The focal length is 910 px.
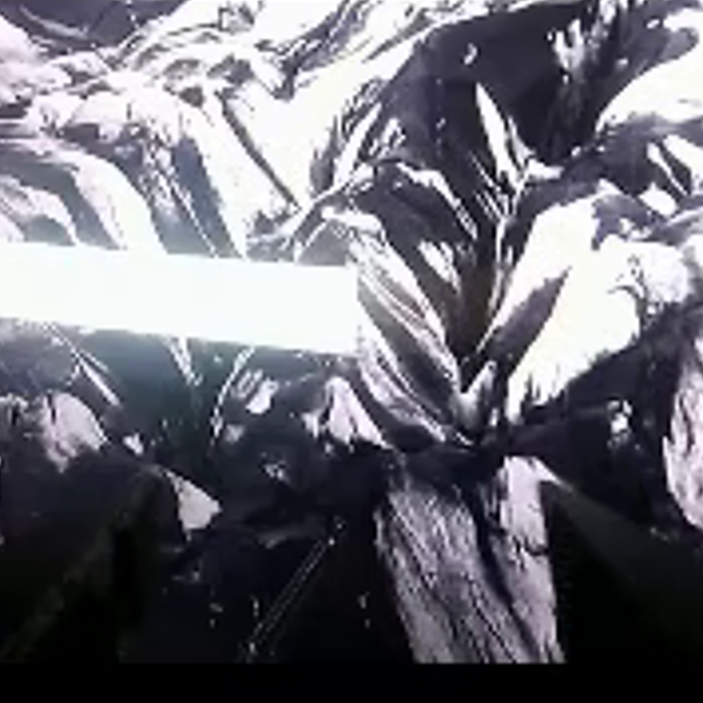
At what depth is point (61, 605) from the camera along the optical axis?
0.122 metres

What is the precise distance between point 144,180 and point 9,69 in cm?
6.7

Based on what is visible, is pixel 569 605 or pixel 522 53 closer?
pixel 569 605

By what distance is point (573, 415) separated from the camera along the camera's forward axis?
32.1 cm

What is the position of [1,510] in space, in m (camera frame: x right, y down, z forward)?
(-0.149, 0.068, 0.384)

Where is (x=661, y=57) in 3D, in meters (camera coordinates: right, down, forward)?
(0.098, -0.093, 0.295)

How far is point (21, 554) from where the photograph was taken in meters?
0.122

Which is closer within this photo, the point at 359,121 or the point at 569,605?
the point at 569,605

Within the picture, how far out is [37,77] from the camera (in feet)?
1.121

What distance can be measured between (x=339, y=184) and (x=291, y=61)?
4.6cm

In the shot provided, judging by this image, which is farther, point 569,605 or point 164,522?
point 164,522

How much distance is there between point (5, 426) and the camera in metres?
0.374

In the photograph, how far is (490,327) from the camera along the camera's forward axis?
0.321 meters

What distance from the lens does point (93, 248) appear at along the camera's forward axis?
34.8cm

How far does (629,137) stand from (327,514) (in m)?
0.172

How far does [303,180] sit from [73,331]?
0.112m

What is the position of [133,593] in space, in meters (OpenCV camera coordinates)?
(-0.037, 0.041, 0.153)

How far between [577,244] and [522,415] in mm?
62

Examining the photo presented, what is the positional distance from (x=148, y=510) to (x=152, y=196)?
7.95 inches

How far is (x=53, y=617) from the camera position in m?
0.119

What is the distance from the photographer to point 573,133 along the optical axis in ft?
0.997
